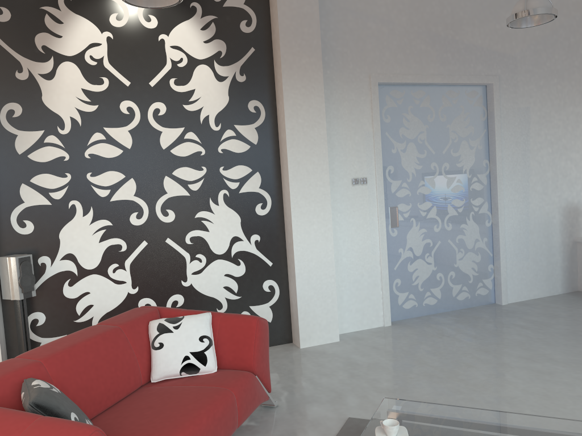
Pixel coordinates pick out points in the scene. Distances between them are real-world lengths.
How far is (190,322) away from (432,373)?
1918 millimetres

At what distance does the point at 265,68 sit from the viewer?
464cm

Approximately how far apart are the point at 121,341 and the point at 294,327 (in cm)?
208

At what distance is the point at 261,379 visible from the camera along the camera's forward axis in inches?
127

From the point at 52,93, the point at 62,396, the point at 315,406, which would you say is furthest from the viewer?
the point at 52,93

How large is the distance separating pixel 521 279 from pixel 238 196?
346 cm

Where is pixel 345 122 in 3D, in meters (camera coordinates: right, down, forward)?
(0.53, -0.93, 4.94)

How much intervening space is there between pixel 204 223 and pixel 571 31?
4840mm

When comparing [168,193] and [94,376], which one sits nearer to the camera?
[94,376]

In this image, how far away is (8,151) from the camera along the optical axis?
3942 mm

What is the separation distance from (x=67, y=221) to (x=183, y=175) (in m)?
1.01

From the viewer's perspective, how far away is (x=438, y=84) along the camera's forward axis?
5.36 m

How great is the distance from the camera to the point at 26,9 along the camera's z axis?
3948 millimetres

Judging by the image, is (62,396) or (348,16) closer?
(62,396)

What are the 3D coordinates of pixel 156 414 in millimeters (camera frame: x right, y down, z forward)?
(-682, 999, 2556)

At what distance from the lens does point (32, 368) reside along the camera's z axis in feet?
7.94

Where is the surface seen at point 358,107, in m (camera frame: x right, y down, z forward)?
(0.67, -1.09, 4.98)

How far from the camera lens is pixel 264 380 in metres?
3.24

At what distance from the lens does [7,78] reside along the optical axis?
12.9ft

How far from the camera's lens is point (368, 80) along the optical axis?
5.01m

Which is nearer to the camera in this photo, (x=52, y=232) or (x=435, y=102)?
(x=52, y=232)

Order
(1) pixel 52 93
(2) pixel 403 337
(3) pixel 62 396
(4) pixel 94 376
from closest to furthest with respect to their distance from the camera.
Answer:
(3) pixel 62 396, (4) pixel 94 376, (1) pixel 52 93, (2) pixel 403 337

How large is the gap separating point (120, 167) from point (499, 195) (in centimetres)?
399
